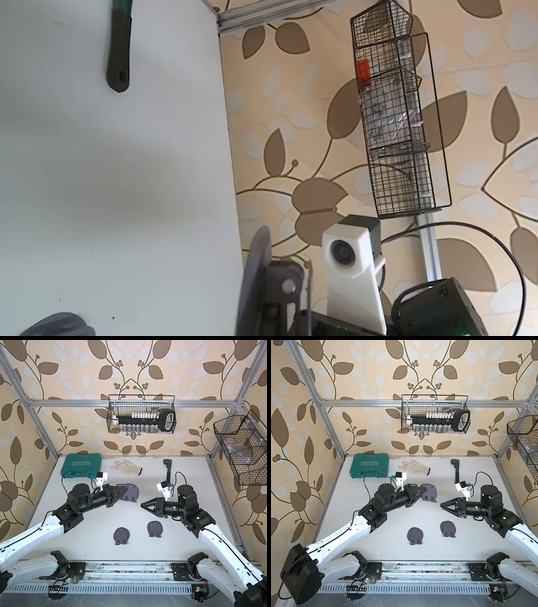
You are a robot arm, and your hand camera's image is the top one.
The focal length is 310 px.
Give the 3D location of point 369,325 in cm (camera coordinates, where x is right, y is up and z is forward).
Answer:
(8.2, -12.0, 23.5)

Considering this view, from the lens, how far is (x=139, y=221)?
1.436 feet

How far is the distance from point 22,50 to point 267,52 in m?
0.551

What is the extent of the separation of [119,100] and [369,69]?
1.391ft

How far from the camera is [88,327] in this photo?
0.327 meters

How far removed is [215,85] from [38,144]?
1.335 ft

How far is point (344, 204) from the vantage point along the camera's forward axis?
706mm

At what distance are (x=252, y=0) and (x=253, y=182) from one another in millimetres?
412

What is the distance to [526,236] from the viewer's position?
55.8 centimetres

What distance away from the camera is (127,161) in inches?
17.23

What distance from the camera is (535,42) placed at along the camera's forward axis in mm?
589

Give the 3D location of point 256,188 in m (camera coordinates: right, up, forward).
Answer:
(-0.027, -0.051, 0.789)

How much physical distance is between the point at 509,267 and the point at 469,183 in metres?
0.180

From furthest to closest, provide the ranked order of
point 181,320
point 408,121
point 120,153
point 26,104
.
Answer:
point 408,121 → point 181,320 → point 120,153 → point 26,104

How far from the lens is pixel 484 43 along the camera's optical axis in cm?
62.4

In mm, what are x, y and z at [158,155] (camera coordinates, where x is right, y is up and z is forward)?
(-161, 14, 493)

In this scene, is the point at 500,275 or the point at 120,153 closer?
the point at 120,153

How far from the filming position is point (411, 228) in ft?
2.077

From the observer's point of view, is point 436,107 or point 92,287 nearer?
point 92,287

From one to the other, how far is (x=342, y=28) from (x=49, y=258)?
69.7cm

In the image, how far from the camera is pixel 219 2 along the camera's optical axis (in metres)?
0.774

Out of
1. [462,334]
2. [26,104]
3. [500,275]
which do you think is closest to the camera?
[462,334]

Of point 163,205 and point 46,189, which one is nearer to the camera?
point 46,189
